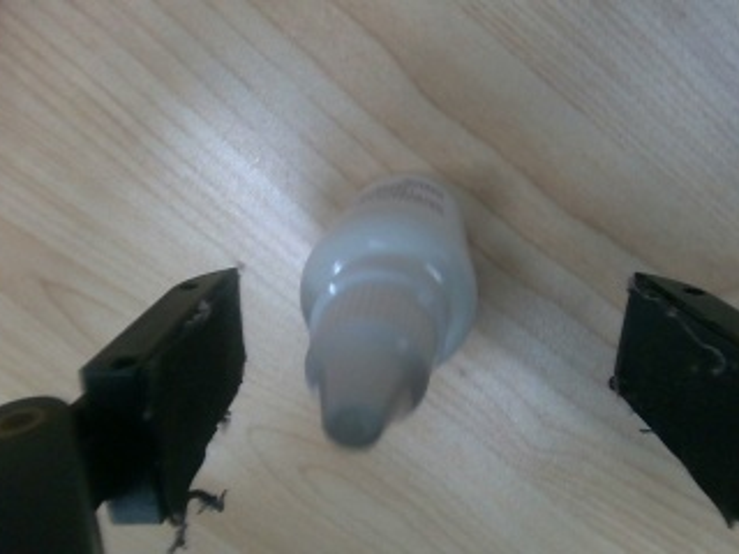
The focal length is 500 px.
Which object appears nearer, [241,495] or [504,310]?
[504,310]

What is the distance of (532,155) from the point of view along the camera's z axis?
121mm

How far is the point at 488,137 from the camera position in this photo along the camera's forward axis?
12.1cm

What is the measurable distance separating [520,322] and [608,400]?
35 mm

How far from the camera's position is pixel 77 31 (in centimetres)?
12.4

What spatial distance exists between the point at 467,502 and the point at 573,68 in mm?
129

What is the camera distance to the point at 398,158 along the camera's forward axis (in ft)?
0.410

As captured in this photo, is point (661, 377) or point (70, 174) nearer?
point (661, 377)

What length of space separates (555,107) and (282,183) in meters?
0.069

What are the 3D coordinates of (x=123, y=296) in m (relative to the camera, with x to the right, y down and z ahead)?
(-0.072, 0.006, 0.149)

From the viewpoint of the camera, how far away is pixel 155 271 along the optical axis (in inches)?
5.70

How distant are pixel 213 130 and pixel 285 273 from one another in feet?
0.136

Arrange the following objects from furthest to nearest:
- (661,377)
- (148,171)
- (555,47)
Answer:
(148,171), (555,47), (661,377)

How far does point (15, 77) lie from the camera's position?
130mm

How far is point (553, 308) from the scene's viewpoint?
5.25 inches

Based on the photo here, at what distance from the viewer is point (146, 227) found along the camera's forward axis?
0.460 feet

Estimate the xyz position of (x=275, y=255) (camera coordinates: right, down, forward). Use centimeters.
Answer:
(-2.5, -0.6, 13.8)
